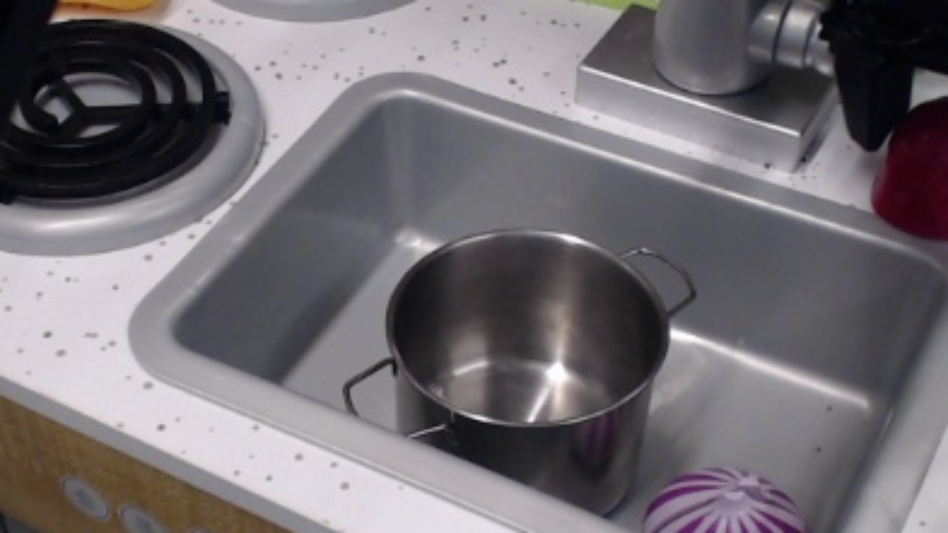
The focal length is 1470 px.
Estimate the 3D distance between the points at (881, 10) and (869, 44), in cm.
1.2
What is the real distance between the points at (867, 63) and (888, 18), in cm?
1.9
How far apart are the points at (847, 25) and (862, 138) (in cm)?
4.7
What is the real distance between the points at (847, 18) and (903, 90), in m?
0.045
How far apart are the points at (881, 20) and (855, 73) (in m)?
0.019
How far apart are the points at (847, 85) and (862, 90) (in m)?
0.006
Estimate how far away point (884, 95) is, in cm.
51.5
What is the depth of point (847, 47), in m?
0.498
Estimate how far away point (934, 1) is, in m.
0.466
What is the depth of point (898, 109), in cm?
53.2
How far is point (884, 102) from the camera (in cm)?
51.8
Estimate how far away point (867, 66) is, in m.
0.498
